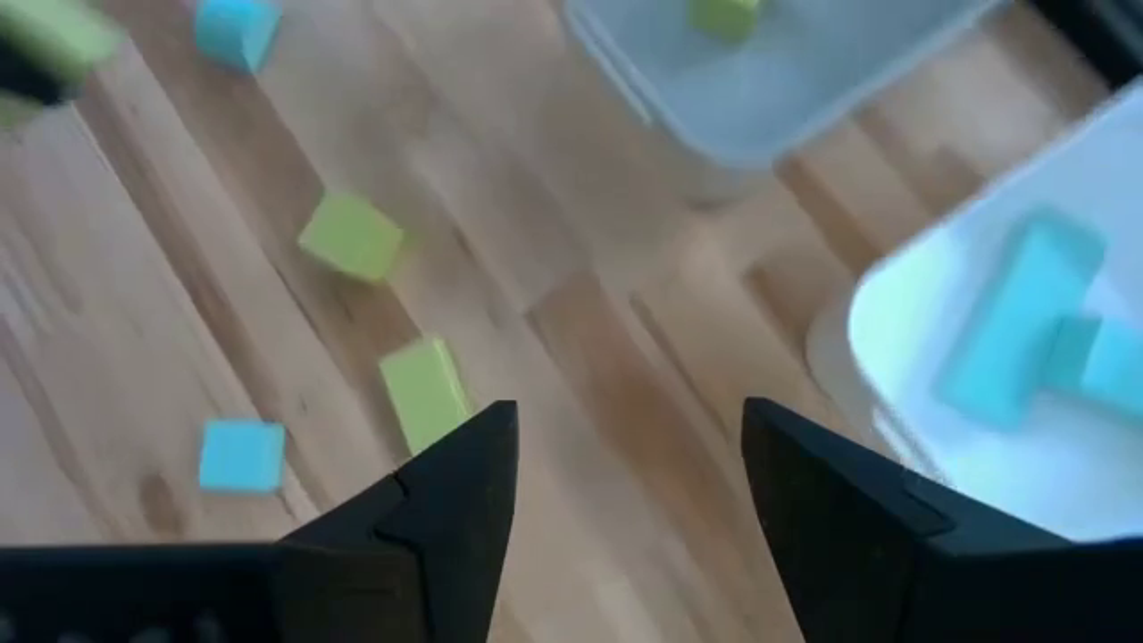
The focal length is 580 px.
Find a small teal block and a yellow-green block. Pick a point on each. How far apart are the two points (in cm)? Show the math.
Small teal block: at (243, 443), depth: about 26.4 cm
Yellow-green block: at (418, 368), depth: about 26.1 cm
Difference across the image: about 8.9 cm
Depth difference = 26.4 - 26.1 = 0.3 cm
Straight-line distance = sqrt(difference across the image^2 + depth difference^2) = sqrt(8.9^2 + 0.3^2) = 8.9 cm
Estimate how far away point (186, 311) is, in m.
0.29
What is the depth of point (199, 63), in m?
0.30
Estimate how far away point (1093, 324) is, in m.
0.22
